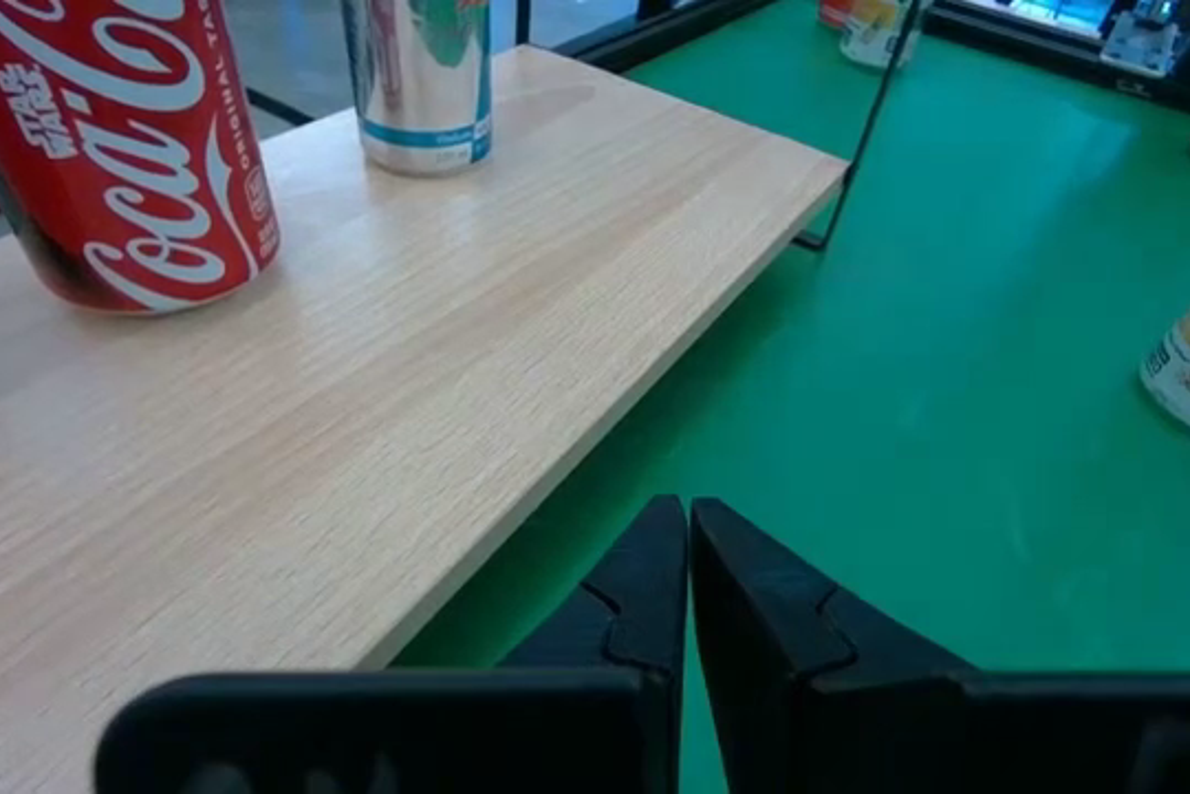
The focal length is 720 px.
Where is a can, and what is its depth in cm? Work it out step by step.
Pixel: (419, 40)
Edge pixels: (353, 88), (490, 88)
Apparent size = 490 − 353 = 137 px
Physical size ≈ 5.1 cm
Depth = focal length × physical size ÷ apparent size = 720 × 5.1 ÷ 137 = 26.8 cm
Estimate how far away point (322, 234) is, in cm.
24.9
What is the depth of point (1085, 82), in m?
0.628
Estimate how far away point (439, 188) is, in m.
0.282
